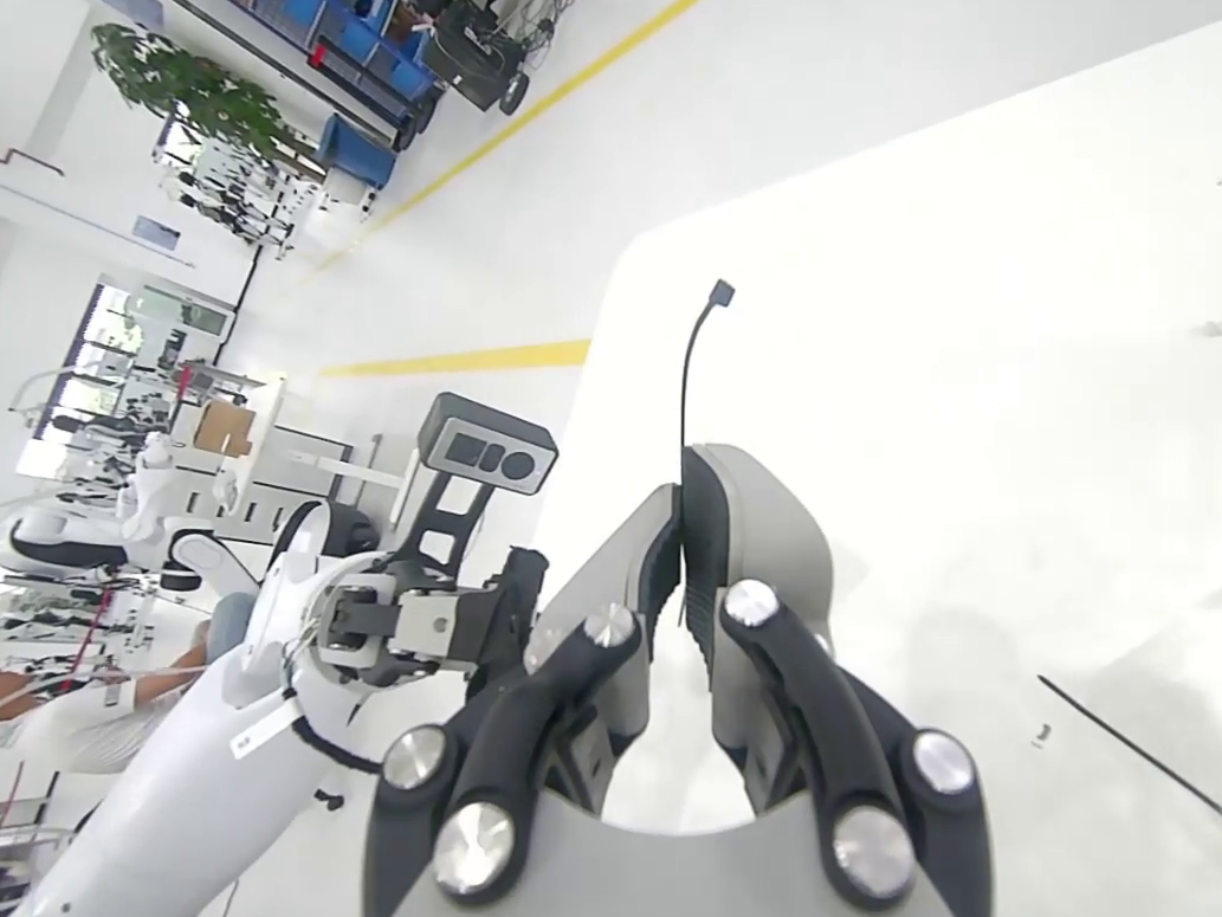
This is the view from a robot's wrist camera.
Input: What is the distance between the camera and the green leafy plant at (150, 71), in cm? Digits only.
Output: 390.1
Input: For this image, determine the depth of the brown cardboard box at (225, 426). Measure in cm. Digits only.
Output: 241.0
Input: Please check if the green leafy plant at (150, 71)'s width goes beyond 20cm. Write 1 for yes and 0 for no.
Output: 1
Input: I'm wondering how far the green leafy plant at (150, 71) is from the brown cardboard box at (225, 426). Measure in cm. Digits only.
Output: 366.3
